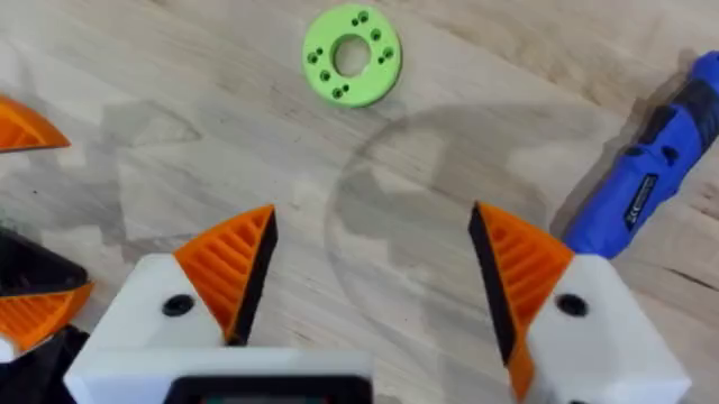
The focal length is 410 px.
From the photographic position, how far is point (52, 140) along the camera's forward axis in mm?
253

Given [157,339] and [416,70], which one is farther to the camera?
[416,70]

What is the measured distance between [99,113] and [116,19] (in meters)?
0.096

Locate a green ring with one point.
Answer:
[351, 56]

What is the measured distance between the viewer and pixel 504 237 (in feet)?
0.519

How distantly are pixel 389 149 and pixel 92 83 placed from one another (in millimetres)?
310

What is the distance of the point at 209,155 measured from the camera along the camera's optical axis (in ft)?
1.374

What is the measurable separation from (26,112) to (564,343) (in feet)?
1.036

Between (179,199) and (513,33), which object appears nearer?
(513,33)

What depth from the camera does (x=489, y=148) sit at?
1.282 feet

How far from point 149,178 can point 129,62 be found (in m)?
0.118

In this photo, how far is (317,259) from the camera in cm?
42.5

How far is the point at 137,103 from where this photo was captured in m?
0.418

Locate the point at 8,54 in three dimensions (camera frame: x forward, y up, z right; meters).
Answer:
(0.421, 0.146, -0.365)

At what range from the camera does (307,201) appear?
416 millimetres

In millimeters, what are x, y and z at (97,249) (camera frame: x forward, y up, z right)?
(450, -59, -293)

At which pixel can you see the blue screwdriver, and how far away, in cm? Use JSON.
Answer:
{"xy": [647, 181], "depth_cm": 34.2}

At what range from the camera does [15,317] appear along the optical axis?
26.1cm
